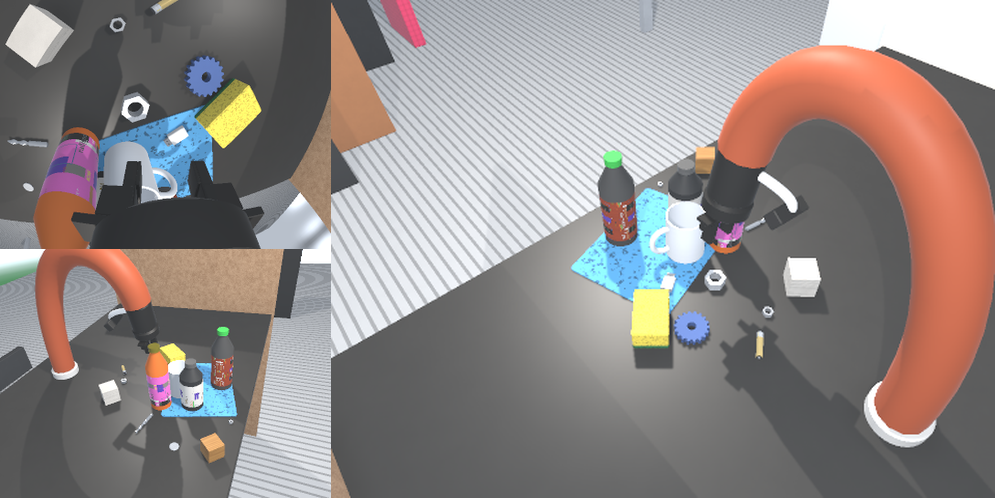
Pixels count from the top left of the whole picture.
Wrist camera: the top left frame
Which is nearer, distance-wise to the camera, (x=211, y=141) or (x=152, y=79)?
(x=152, y=79)

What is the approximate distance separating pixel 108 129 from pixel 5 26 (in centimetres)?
21.2

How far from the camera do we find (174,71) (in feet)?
0.705

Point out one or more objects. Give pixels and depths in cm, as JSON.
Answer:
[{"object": "gear", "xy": [197, 75], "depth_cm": 21.5}, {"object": "block", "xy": [39, 35], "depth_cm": 11.0}, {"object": "nut", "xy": [138, 113], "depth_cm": 22.1}, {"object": "mug", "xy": [135, 153], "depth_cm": 22.3}, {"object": "sponge", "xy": [229, 111], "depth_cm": 21.6}, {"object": "bottle", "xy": [60, 203], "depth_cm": 10.4}]

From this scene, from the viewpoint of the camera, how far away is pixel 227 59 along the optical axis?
0.226 meters

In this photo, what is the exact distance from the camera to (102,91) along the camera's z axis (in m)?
0.201

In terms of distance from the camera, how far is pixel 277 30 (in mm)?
221

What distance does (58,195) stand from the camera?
0.110 meters

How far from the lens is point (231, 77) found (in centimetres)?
24.2

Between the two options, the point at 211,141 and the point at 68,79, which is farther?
the point at 211,141

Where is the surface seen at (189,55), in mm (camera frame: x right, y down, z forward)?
(33, -92, 210)

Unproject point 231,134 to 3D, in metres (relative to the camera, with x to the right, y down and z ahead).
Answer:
(0.100, 0.014, 0.238)

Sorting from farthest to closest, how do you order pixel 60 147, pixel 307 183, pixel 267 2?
1. pixel 307 183
2. pixel 267 2
3. pixel 60 147

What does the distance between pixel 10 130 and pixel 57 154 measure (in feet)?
0.391

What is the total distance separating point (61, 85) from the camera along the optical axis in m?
0.180

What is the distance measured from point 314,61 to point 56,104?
1.762 feet

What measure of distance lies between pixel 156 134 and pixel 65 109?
13.8cm

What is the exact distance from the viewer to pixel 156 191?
0.602 feet
